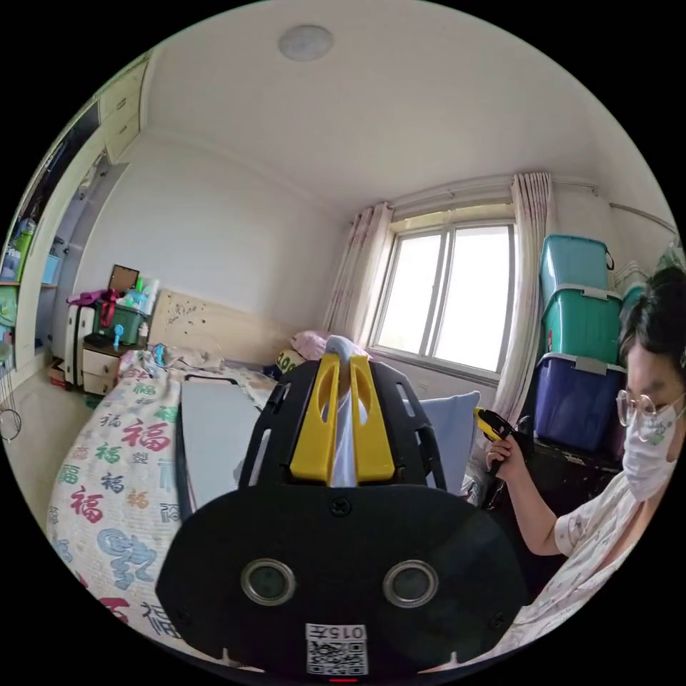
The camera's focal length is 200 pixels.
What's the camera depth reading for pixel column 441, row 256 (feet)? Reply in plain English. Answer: Estimated at 10.4 feet.
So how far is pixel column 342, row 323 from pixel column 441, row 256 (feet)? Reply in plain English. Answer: roughly 7.6 feet
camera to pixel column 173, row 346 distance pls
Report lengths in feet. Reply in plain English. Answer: The depth is 8.8 feet.
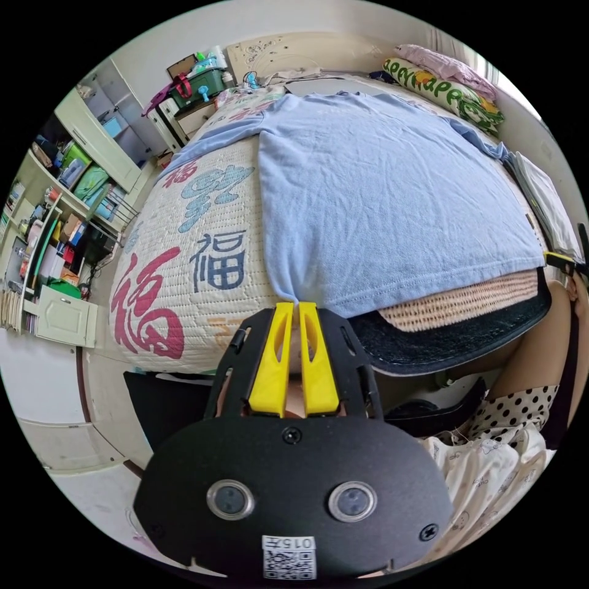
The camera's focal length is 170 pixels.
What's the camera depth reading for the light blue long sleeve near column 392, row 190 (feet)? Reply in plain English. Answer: Estimated at 1.0 feet.
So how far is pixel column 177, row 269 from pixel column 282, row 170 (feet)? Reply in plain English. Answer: roughly 1.2 feet
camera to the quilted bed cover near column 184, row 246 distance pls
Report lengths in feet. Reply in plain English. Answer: The depth is 1.2 feet.
